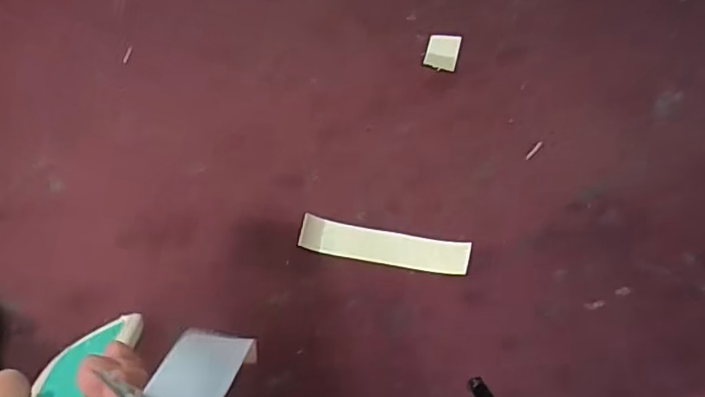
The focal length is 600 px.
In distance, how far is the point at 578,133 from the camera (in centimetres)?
47.1

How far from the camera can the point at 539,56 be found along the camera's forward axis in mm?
506

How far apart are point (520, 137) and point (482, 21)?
0.12 m

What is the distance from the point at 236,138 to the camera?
486 millimetres

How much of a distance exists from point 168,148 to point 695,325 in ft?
1.33

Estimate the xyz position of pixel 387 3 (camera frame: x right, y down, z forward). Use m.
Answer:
(0.032, -0.180, 0.550)

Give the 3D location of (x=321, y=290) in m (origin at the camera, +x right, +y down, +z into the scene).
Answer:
(-0.022, 0.065, 0.422)

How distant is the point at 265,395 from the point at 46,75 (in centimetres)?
33.7

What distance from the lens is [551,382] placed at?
1.258 ft

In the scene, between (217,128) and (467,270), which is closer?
(467,270)

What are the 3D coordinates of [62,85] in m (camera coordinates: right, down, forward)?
(-0.248, -0.096, 0.510)

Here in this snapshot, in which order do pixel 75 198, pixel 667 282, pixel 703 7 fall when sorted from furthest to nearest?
pixel 703 7 → pixel 75 198 → pixel 667 282

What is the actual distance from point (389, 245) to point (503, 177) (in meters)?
0.11

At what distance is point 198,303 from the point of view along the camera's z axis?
418mm

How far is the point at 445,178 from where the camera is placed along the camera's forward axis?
460 mm

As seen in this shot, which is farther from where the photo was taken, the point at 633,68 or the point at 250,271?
the point at 633,68

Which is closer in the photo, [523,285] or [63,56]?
[523,285]

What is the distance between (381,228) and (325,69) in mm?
161

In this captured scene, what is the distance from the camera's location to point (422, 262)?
16.71 inches

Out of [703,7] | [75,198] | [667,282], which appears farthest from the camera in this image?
[703,7]

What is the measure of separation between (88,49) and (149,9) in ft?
0.22

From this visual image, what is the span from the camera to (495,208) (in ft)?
1.47

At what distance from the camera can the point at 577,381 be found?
1.253 ft
